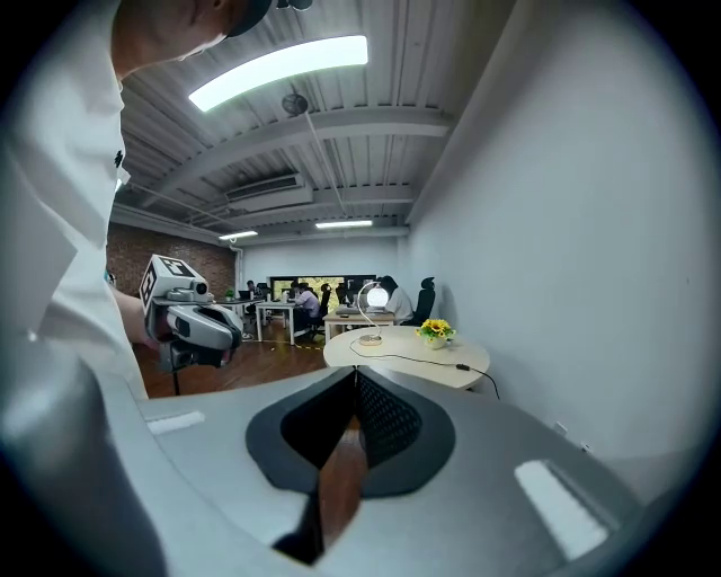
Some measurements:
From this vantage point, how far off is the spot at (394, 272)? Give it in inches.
~190.2 in.

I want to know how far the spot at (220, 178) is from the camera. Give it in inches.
~85.9 in.

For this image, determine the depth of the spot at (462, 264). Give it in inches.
~65.6 in.

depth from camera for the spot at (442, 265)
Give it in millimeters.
~2223 mm.

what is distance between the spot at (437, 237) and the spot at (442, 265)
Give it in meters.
~0.443 m.

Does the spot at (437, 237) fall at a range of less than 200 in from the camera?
Yes.

